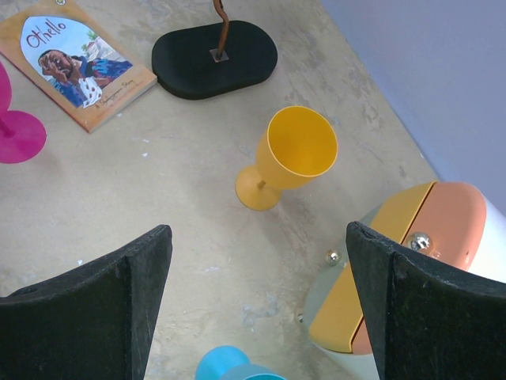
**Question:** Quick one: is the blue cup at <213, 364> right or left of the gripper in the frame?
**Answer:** Left

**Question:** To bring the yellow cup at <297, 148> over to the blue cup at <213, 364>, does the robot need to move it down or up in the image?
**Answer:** Down

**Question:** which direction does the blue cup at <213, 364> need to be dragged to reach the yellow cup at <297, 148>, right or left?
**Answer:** Right

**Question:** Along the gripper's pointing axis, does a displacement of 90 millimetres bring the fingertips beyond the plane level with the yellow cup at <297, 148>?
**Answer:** No

